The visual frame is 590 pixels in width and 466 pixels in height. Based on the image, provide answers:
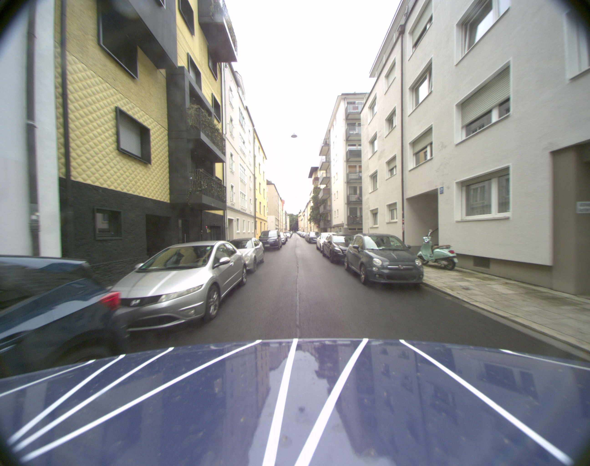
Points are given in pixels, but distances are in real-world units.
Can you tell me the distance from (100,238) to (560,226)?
11841mm

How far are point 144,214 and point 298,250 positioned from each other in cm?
1208

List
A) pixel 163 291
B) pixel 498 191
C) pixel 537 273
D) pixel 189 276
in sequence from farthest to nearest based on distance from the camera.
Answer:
pixel 498 191 → pixel 537 273 → pixel 189 276 → pixel 163 291

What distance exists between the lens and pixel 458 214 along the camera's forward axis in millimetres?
7517

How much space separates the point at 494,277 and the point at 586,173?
3.18 m

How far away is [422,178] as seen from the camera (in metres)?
9.62

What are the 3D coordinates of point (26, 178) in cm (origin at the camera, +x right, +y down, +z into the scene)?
(-562, -119, 432)

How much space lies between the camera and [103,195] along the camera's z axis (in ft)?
20.2

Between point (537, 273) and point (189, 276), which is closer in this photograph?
point (189, 276)

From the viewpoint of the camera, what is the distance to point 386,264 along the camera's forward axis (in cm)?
551

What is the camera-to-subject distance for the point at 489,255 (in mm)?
6257

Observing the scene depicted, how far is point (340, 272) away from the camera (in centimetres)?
866

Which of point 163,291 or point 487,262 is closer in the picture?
point 163,291

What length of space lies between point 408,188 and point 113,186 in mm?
12483

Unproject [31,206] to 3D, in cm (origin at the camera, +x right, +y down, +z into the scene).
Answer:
(-559, -62, 437)

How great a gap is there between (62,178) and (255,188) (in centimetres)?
2502

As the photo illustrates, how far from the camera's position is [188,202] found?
9.24 meters

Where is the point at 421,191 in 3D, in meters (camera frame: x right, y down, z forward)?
(5.88, -2.07, 9.75)

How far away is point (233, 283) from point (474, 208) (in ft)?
28.7

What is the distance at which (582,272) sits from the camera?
429cm

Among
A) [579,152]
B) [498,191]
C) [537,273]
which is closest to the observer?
[579,152]

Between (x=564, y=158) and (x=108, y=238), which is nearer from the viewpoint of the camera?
(x=564, y=158)

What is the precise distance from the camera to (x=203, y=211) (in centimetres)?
1195
